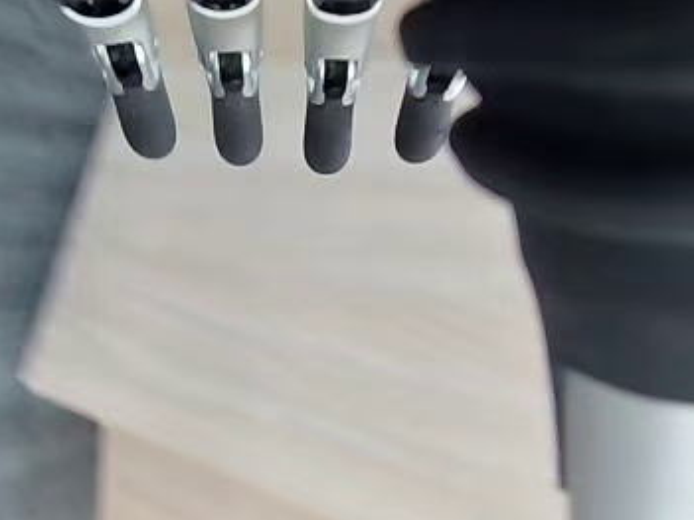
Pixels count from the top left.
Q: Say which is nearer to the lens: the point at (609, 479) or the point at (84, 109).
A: the point at (609, 479)
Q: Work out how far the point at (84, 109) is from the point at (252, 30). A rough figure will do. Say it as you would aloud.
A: seventy-five centimetres
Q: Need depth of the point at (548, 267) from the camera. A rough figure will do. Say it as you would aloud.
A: eight centimetres
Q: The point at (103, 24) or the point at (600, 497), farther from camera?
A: the point at (103, 24)
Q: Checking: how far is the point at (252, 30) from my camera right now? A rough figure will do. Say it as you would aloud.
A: fifteen centimetres
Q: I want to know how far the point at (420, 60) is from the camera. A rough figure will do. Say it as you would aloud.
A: eight centimetres
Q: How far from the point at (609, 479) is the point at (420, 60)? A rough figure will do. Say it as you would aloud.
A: six centimetres
